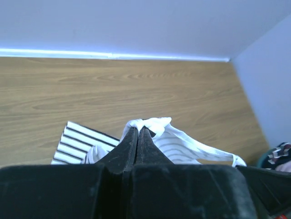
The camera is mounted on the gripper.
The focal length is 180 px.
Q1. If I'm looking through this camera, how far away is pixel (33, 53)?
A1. 0.456 m.

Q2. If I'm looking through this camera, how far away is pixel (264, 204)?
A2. 0.265 m.

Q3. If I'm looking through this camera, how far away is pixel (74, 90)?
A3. 0.458 m.

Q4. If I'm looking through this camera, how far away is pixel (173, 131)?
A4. 0.187 m.

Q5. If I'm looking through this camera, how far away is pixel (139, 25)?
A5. 0.476 m.

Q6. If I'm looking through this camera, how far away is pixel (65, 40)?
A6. 0.458 m.

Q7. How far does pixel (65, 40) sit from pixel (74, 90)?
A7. About 0.133 m, straight-line.

